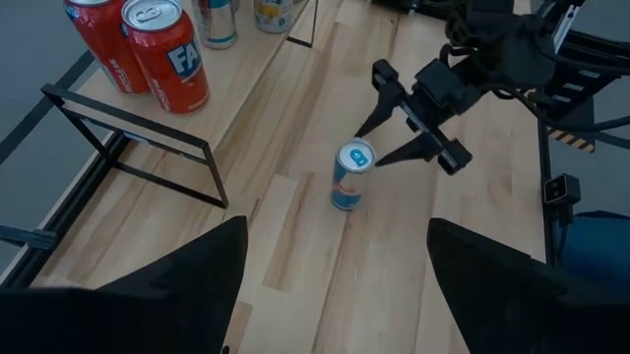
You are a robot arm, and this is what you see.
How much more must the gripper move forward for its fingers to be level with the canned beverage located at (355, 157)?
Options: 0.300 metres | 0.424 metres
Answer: 0.300 metres
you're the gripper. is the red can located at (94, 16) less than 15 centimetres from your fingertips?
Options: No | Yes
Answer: No
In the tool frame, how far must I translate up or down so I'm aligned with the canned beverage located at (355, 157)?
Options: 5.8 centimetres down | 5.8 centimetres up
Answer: 5.8 centimetres down
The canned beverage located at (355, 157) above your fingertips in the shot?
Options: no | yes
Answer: yes
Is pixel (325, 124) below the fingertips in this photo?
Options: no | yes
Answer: no
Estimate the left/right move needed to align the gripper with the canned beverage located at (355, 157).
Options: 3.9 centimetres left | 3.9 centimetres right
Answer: 3.9 centimetres right
